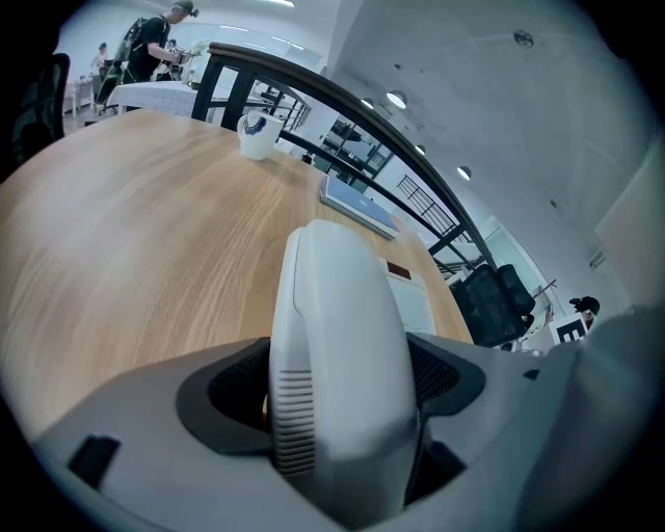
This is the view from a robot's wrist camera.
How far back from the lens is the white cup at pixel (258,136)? Roughly 23.8 centimetres
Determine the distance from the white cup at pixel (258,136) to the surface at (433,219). Roughly 628.3 centimetres
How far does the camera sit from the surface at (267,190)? Roughly 24.2 centimetres
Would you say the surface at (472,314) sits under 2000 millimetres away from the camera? Yes
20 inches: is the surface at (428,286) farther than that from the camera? No
